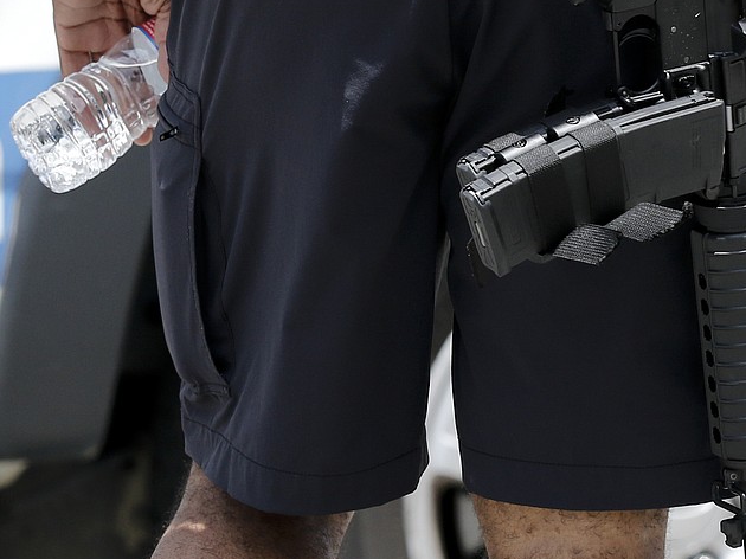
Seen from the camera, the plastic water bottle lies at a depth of 6 ft.
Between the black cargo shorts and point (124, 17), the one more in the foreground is the black cargo shorts.
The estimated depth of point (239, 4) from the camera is 5 ft.
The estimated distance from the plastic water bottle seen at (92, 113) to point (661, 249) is 2 ft.
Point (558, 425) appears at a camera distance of 5 ft.
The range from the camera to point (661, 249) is 5 ft.
